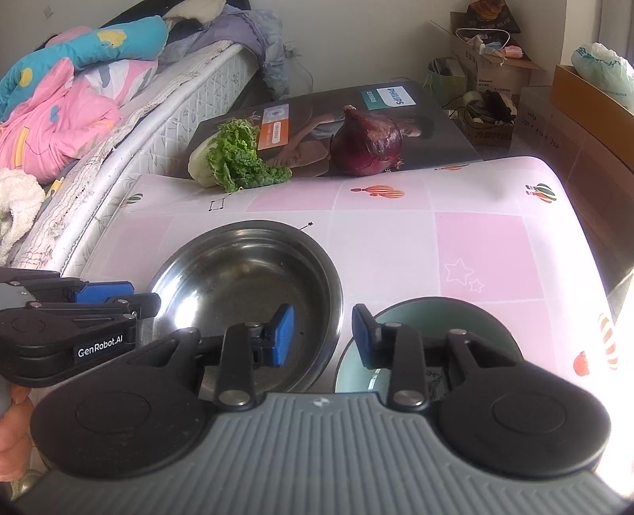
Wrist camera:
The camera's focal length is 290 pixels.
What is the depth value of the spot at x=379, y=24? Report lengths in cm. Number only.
123.8
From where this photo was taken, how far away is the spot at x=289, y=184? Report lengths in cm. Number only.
40.1
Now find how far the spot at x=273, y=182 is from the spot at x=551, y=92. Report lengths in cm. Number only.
75.7
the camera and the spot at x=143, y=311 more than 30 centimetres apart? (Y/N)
N.
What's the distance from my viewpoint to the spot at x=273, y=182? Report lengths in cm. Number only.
41.2
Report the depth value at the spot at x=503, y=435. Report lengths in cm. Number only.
3.9
